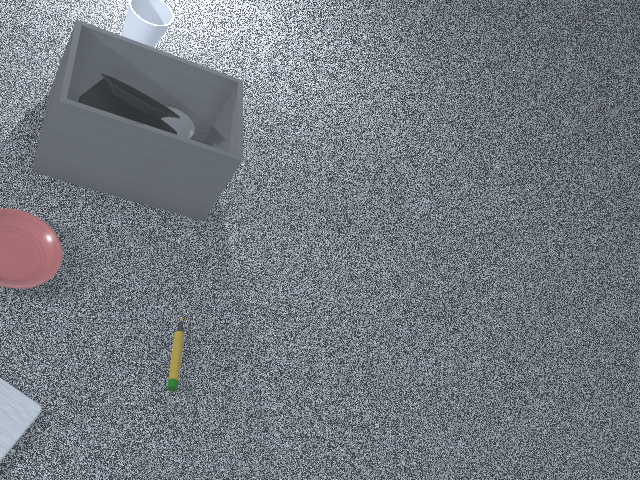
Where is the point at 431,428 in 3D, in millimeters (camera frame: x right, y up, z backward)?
(195, -329, -1473)

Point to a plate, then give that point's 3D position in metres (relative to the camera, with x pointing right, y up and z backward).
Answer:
(140,96), at (-0.311, 0.248, -1.461)

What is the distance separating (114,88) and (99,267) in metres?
0.29

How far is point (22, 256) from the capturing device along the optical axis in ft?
4.18

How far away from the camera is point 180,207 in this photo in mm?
1467

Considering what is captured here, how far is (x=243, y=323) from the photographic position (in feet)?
4.62

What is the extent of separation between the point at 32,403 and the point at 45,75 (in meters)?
0.65

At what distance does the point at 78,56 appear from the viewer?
56.65 inches

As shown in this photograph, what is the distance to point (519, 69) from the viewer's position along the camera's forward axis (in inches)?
96.48

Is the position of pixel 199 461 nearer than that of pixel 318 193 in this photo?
Yes

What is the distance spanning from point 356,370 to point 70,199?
0.56m

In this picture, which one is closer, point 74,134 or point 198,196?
point 74,134

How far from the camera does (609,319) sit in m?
1.93

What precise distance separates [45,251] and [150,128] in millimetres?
249

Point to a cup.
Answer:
(151,14)

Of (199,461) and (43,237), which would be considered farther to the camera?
(43,237)

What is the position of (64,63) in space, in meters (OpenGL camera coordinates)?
(-0.415, 0.287, -1.371)

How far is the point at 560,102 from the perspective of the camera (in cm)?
245.4

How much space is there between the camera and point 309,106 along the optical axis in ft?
6.08
